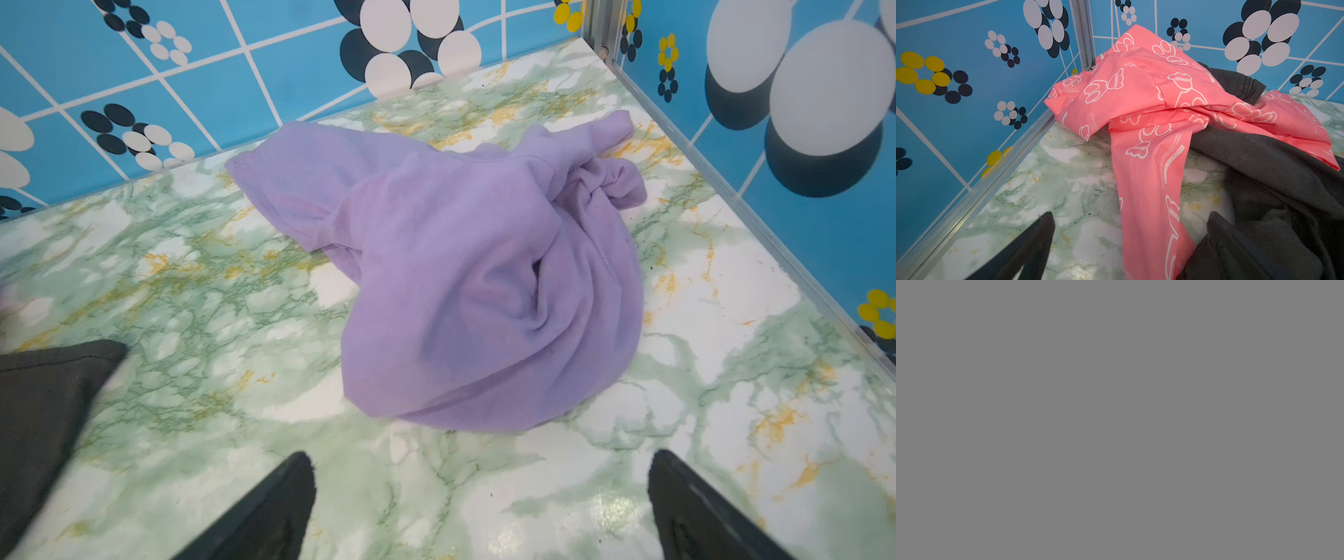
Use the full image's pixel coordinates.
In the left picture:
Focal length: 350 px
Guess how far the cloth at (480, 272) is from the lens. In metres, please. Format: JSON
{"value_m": 0.175}
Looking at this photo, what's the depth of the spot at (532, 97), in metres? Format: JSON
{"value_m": 0.348}
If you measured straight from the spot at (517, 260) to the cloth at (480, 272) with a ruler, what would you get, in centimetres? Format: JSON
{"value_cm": 2.5}
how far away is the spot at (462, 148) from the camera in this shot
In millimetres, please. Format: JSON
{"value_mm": 333}
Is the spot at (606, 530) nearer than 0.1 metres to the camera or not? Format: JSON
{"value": false}
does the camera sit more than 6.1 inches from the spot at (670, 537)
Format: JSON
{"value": false}
